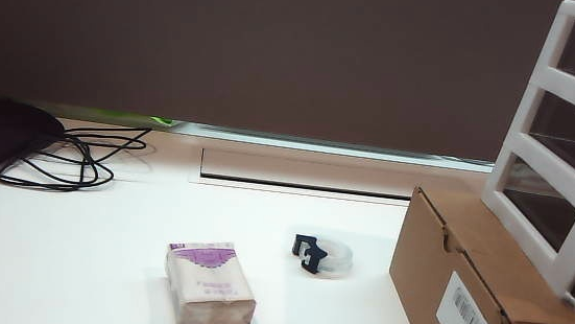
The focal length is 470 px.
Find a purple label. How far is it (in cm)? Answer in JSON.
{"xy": [207, 258], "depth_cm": 36.1}
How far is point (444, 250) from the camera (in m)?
0.35
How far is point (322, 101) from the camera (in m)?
0.67
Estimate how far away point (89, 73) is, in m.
0.63
